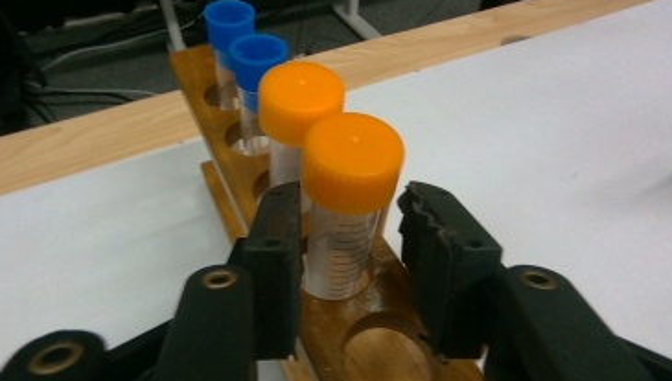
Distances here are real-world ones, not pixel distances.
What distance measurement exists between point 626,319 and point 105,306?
25.1cm

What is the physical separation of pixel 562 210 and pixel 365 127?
0.661ft

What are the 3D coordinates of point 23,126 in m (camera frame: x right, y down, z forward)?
(-0.998, -0.206, 1.224)

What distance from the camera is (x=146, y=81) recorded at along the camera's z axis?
1432mm

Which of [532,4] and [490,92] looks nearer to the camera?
[490,92]

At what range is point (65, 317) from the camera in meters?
0.182

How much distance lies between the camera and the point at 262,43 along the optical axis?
118mm

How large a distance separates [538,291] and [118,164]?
259 millimetres

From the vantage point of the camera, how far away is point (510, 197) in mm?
246

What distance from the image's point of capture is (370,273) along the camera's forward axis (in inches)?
3.80

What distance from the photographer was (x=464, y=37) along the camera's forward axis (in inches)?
16.88

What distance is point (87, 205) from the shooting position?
0.231 meters

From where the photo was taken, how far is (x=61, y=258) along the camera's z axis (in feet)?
0.672

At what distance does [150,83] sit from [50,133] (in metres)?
1.248

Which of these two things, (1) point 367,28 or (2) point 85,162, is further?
(1) point 367,28

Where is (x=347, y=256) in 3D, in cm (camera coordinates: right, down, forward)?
(0.2, 1.4, 8.2)

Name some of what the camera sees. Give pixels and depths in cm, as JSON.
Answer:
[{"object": "wooden rack", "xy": [387, 369], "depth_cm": 15.6}]

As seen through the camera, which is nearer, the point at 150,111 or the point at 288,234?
the point at 288,234
